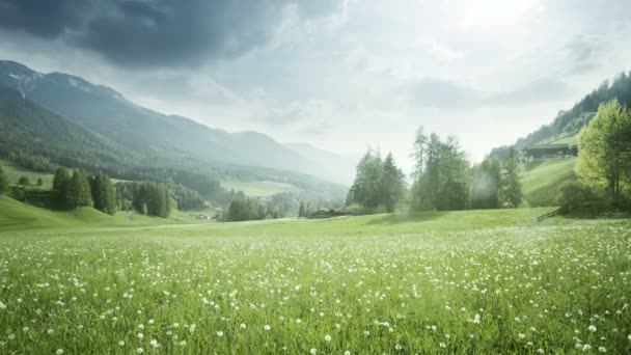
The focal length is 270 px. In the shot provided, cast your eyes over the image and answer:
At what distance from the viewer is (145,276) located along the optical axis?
26.2 ft

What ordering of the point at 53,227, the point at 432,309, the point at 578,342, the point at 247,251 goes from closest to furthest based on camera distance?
the point at 578,342 → the point at 432,309 → the point at 247,251 → the point at 53,227

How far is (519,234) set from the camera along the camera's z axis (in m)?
19.5

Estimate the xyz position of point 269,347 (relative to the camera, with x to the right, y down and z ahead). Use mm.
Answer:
(-661, 2427, 3869)

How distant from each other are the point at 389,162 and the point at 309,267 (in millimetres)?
69366

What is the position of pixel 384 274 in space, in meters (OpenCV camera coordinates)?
(2.08, 2.92, 8.13)

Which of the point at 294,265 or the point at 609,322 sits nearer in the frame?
the point at 609,322

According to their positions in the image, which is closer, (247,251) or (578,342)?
(578,342)

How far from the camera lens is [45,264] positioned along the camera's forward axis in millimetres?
10312

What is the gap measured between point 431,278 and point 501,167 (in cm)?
7626

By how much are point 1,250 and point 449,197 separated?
67.5 m

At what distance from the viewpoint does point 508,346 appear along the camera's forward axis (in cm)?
392

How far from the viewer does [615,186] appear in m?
41.3

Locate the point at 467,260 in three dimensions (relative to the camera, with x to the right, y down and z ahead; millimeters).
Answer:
(5762, 3127, 10250)

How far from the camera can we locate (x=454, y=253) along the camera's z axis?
37.9ft

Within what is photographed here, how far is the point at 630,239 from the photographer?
12750 mm

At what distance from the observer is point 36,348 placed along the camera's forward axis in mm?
3830

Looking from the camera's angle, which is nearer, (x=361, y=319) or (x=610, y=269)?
(x=361, y=319)

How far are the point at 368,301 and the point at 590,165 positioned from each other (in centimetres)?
5582

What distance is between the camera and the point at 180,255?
1262 cm

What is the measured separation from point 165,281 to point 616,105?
6187 cm

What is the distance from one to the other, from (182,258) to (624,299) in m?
13.5

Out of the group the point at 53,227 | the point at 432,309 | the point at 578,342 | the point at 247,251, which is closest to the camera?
the point at 578,342
